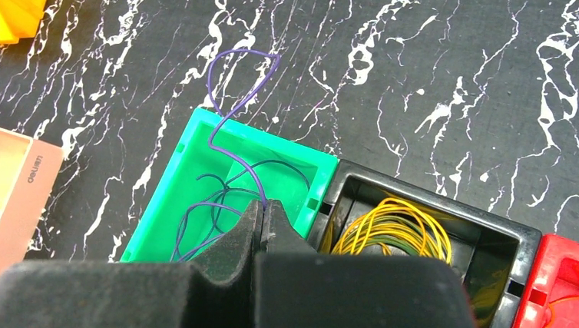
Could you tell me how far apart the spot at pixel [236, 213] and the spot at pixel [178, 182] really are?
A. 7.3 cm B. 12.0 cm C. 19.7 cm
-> A. 7.3 cm
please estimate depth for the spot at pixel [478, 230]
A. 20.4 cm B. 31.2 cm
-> A. 20.4 cm
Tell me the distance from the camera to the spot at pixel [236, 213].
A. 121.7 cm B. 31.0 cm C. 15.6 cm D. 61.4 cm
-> B. 31.0 cm
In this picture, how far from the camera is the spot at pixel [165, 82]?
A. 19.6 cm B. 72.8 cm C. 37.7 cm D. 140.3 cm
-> C. 37.7 cm
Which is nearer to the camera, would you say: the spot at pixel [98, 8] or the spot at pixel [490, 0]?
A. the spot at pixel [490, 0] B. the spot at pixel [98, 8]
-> A. the spot at pixel [490, 0]
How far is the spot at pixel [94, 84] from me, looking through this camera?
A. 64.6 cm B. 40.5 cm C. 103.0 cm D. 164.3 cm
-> B. 40.5 cm
